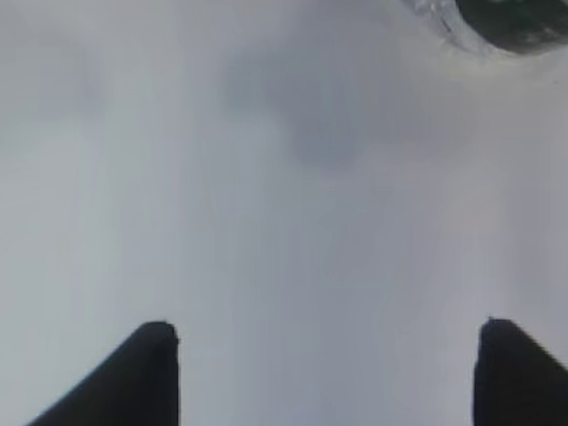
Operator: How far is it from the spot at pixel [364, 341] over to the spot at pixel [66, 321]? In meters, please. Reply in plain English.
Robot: Straight line: 0.110 metres.
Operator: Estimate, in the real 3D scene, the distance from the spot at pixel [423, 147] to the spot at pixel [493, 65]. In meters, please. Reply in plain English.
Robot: roughly 0.044 metres
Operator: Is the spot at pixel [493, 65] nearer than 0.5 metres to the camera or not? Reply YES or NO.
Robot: YES.
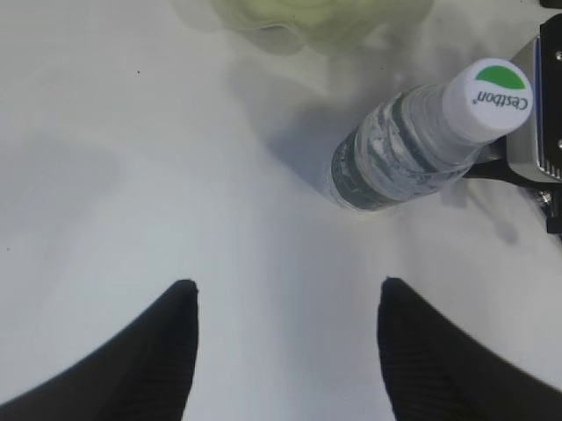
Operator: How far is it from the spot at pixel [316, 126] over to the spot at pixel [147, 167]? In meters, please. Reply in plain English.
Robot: Straight line: 0.136 metres.
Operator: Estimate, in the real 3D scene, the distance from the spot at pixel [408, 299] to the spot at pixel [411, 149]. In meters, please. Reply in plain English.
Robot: roughly 0.127 metres
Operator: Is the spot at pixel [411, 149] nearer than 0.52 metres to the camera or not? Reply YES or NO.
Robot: YES.
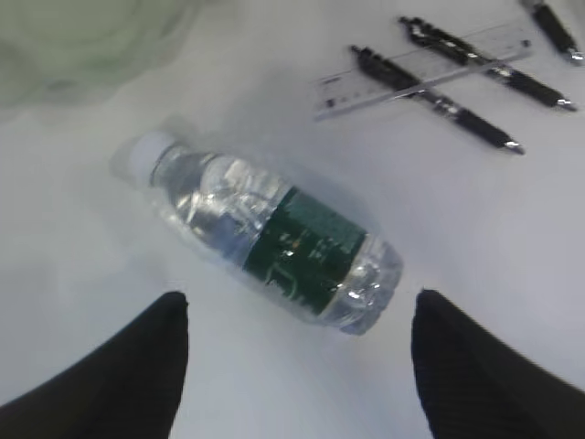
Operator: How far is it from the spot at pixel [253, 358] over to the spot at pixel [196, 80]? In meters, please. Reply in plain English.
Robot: Straight line: 0.196 metres.
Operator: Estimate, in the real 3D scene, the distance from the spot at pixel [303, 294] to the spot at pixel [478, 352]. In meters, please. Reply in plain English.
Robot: roughly 0.173 metres
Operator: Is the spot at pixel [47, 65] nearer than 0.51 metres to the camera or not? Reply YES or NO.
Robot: YES.
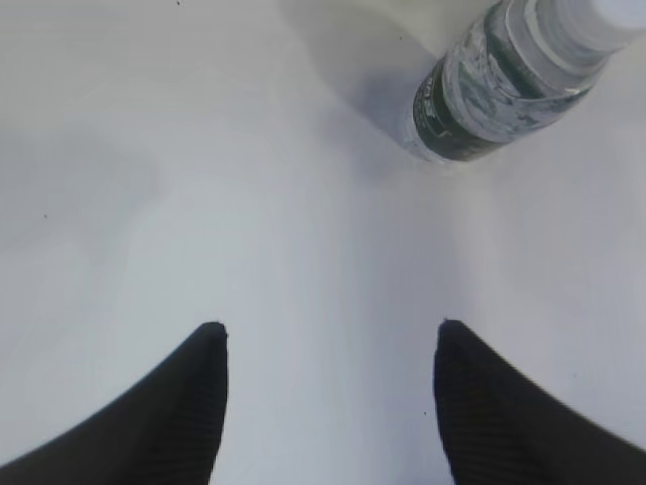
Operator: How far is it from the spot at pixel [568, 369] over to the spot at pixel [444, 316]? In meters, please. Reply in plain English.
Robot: Straight line: 0.089 metres.
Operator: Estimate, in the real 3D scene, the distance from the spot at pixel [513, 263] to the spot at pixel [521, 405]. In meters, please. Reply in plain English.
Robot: roughly 0.258 metres
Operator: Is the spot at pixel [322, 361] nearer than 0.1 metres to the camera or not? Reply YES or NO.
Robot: NO.
